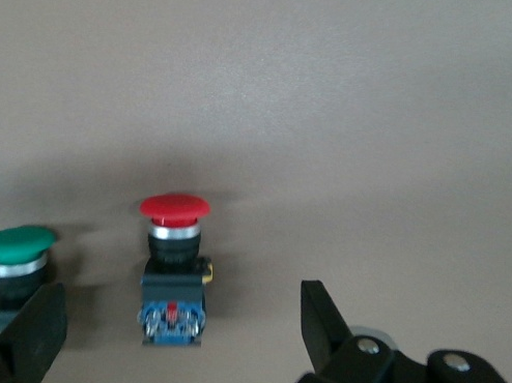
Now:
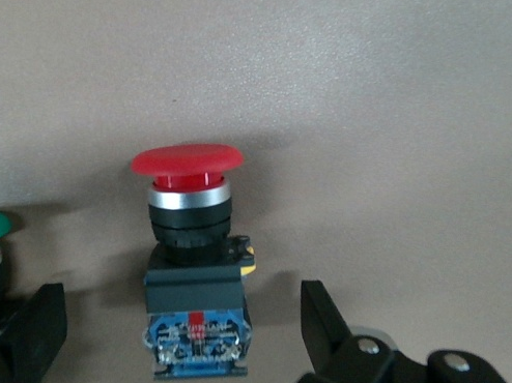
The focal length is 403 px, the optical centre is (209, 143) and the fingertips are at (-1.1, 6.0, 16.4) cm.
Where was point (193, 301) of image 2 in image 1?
[170, 296]
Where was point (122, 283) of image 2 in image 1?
[125, 281]
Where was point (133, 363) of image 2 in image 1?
[129, 334]
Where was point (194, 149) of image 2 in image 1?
[179, 201]
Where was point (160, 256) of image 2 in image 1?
[152, 266]
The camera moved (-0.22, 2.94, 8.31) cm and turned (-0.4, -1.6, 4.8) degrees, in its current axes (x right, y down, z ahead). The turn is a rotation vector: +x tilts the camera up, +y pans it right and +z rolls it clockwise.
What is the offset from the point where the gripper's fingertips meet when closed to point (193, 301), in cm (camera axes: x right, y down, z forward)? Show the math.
Same point in image 1: (170, 296)
Lens distortion: small
With the camera's turn undone = (170, 296) rotated by (0.4, 1.6, -4.8) degrees = (194, 295)
Shift in y = 295 - 301 = -6 px, too small to triangulate
Depth ≈ 13.9 cm
Right of the camera = (x - centre x) × depth / focal length = (193 - 209) × 13.9 / 403 = -0.6 cm
Down from the camera = (y - centre y) × depth / focal length = (301 - 143) × 13.9 / 403 = 5.4 cm
From the fingertips = (right, down, depth) - fingertips = (-0.6, 5.4, 13.9) - (-1.1, 6.0, 16.4) = (0.5, -0.6, -2.5) cm
Would closing now pinch that exact spot? yes
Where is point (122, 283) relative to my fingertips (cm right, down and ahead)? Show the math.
Same point in image 1: (125, 281)
Lens distortion: small
With the camera's turn undone = (125, 281) rotated by (0.4, 1.6, -4.8) degrees = (148, 283)
Shift in x = 148 - 122 = 26 px
Pixels from centre = 148 - 209 = -61 px
Depth = (focal length × move right - pixels from centre × move ahead) / shift = (403 × (-0.22) - (-61) × 8.31) / 26 = (-88.66 - (-506.91)) / 26 = 418.25 / 26 = 16.1 cm
Right of the camera = (x - centre x) × depth / focal length = (122 - 209) × 16.1 / 403 = -3.5 cm
Down from the camera = (y - centre y) × depth / focal length = (283 - 143) × 16.1 / 403 = 5.6 cm
From the fingertips = (right, down, depth) - fingertips = (-3.5, 5.6, 16.1) - (-1.1, 6.0, 16.4) = (-2.4, -0.4, -0.3) cm
Would closing now pinch that exact spot? maybe
